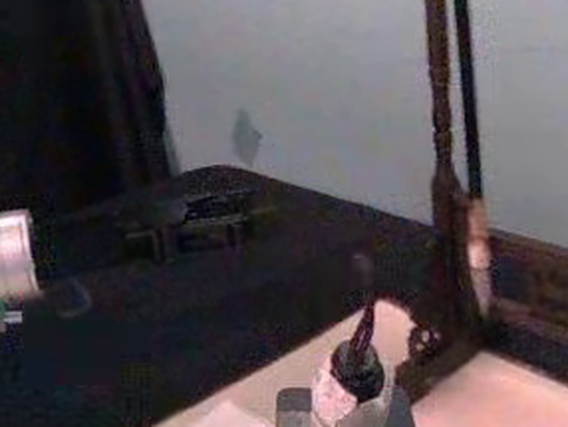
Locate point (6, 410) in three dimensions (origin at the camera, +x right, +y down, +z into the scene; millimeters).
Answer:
(-201, 143, 584)

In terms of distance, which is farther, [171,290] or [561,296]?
[171,290]

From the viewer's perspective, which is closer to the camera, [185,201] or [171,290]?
[185,201]

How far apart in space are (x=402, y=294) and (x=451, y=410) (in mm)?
156

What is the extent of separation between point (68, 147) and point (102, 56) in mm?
137

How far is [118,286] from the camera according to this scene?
74.6 centimetres

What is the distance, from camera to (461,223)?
478 mm

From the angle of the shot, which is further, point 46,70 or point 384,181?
point 46,70

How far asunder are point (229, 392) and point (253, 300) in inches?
5.17

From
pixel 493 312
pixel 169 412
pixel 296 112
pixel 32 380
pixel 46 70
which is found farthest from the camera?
pixel 46 70

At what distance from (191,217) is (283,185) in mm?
456

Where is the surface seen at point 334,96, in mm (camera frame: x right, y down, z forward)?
(53, -123, 811)

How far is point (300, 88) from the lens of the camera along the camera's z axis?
852mm

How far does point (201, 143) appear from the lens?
1084mm

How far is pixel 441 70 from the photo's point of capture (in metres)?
0.45

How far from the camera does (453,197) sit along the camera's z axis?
1.565 feet

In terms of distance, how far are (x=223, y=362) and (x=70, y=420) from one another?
0.11 meters

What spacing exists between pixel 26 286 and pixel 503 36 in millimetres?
397

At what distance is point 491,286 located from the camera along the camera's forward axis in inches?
18.93

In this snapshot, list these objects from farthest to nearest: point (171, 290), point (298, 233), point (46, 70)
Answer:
point (46, 70) → point (298, 233) → point (171, 290)

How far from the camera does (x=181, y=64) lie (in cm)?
104.7

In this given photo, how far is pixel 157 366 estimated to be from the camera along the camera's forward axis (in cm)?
60.0

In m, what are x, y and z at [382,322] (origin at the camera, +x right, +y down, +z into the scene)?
(0.076, 0.083, 0.603)
